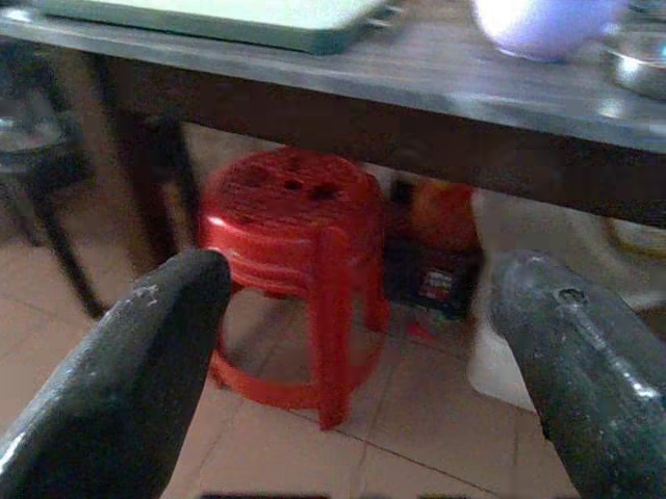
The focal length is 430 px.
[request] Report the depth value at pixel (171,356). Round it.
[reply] 7 cm.
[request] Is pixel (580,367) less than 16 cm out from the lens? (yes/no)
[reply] Yes.
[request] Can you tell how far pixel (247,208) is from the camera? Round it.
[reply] 63 cm.
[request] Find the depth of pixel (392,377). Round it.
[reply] 91 cm.
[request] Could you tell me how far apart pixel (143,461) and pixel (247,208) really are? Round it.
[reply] 58 cm.
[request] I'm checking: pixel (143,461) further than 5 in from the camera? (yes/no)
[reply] No.
